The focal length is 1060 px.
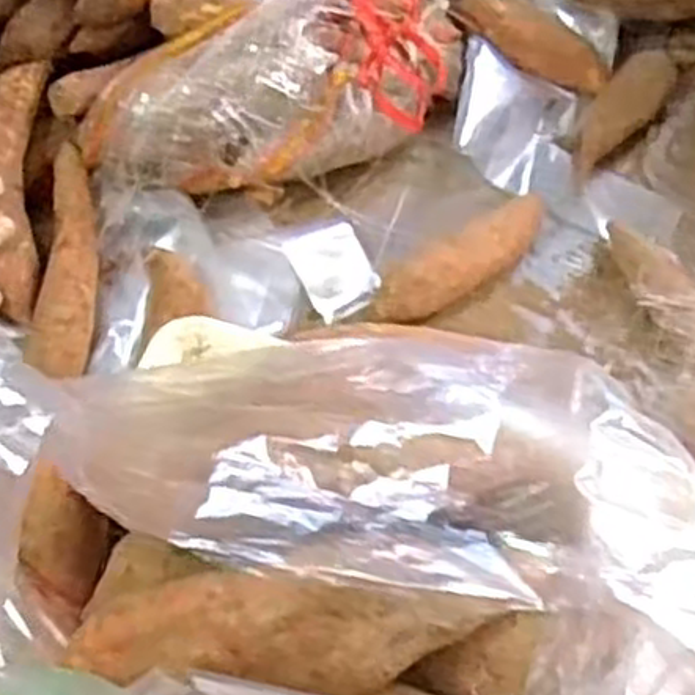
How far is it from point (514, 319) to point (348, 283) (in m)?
0.108

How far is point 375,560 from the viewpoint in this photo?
37.5 cm

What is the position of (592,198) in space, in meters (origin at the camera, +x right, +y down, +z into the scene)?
(0.169, -0.103, 0.731)

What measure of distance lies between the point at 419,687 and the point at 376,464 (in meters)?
0.107

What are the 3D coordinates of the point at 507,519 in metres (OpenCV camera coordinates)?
(0.060, 0.064, 0.407)

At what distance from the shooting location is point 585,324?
68.3cm

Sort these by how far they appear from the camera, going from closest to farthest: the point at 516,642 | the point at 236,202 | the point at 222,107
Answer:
1. the point at 516,642
2. the point at 222,107
3. the point at 236,202

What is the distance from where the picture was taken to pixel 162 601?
420 millimetres

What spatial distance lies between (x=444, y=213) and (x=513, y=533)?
1.215ft

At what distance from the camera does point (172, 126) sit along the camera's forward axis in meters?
0.642

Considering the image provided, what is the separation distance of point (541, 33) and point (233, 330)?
1.179ft

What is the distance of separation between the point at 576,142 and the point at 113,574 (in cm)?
44.9

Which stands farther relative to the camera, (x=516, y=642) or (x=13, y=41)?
(x=13, y=41)

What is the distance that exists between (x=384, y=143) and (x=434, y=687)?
0.385 meters

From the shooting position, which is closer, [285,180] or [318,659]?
[318,659]

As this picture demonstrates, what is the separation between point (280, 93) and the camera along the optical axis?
654 millimetres

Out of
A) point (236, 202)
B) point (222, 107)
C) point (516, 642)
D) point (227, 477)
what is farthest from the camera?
point (236, 202)

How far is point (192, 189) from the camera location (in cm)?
67.3

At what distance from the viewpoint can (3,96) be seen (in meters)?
0.687

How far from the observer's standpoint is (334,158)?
69.5cm

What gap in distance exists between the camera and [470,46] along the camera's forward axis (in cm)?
75.1

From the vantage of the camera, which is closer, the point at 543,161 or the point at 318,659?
the point at 318,659

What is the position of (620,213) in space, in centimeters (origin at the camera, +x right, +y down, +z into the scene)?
(18.7, -9.3, 72.7)
